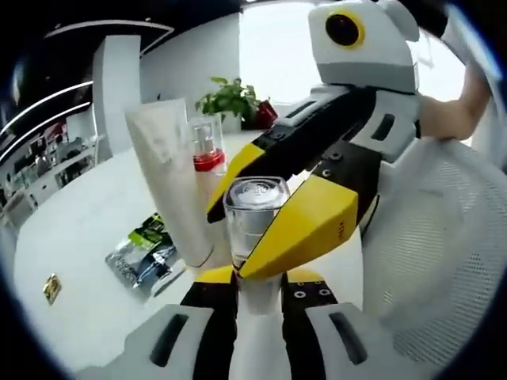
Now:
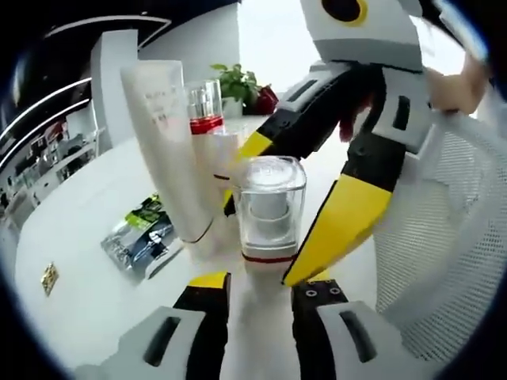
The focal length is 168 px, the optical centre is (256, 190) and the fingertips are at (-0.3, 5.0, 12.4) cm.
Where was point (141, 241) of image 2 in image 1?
[145, 261]
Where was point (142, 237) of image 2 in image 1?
[146, 258]
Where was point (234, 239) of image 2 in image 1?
[229, 257]
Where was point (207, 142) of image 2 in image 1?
[210, 177]
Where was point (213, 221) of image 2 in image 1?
[213, 249]
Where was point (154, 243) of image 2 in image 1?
[159, 264]
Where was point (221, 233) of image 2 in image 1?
[220, 258]
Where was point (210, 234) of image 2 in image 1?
[211, 260]
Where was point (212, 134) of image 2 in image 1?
[215, 170]
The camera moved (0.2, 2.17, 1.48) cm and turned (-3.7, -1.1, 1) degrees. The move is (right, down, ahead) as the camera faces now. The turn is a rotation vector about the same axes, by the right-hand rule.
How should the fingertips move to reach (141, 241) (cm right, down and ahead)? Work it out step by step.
In image 1: (145, 261)
Lens distortion: too large to triangulate
Depth by eye: about 17.3 cm
Right of the camera: about -15.0 cm
Down from the camera: about 6.6 cm
From the fingertips = (right, down, depth) - fingertips = (-15.0, 6.6, 17.3) - (-0.3, 5.0, 12.4) = (-14.7, 1.6, 4.9) cm
Would closing now pinch that exact spot? no
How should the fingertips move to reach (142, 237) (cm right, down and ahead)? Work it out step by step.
In image 1: (146, 258)
Lens distortion: too large to triangulate
Depth by eye: about 17.8 cm
Right of the camera: about -15.2 cm
Down from the camera: about 6.3 cm
From the fingertips = (right, down, depth) - fingertips = (-15.2, 6.3, 17.8) - (-0.3, 5.0, 12.4) = (-14.9, 1.3, 5.4) cm
Would closing now pinch that exact spot? no
